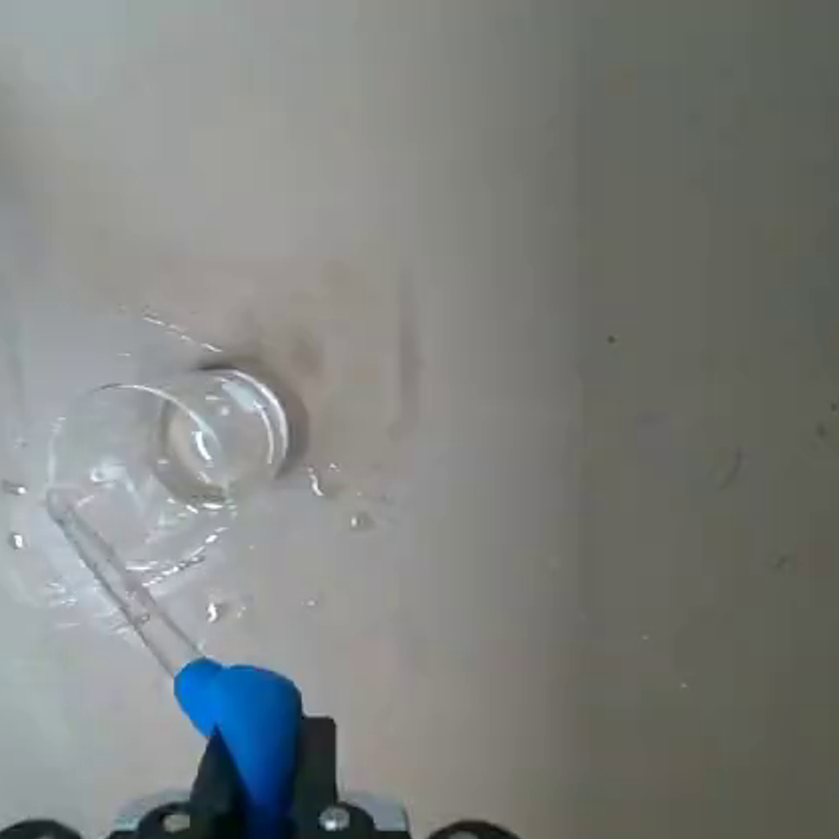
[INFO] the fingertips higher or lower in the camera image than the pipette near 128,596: Lower.
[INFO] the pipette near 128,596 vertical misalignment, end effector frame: 64 mm down.
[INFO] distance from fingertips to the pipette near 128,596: 386 mm.
